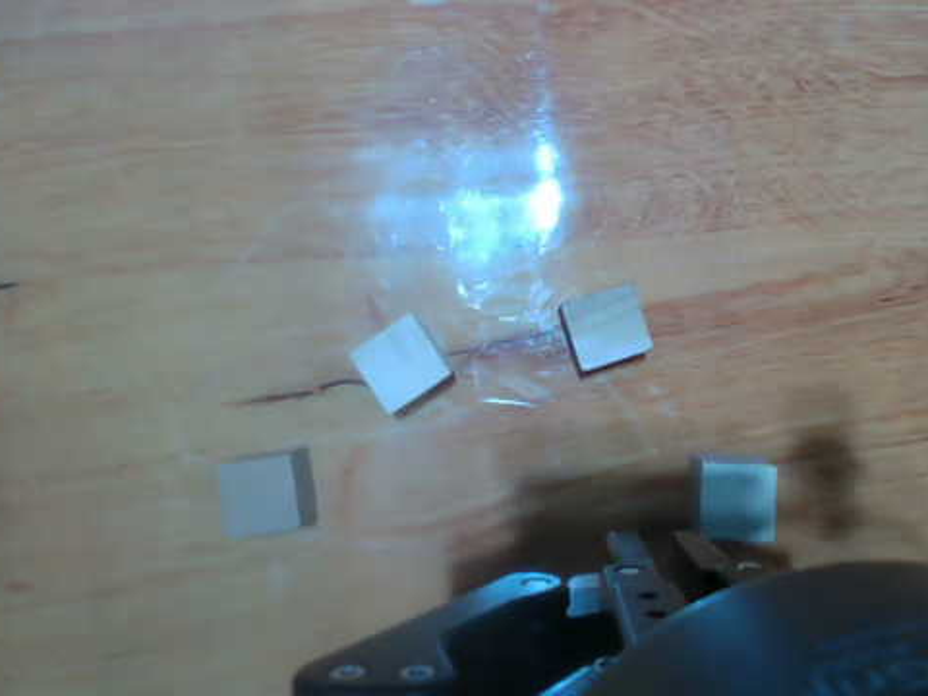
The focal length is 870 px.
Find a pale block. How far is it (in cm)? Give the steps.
Position in the image: (269, 503)
Opposite edges: (261, 458), (273, 532)
Size in the image = sqrt((273 - 261)**2 + (532 - 458)**2) = 75 px
Physical size ~ 3.0 cm
Distance = focal length * physical size / size in the image = 870 * 3.0 / 75 = 34.8 cm
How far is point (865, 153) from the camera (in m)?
0.373
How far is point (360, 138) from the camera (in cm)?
37.2
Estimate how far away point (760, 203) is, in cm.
37.3
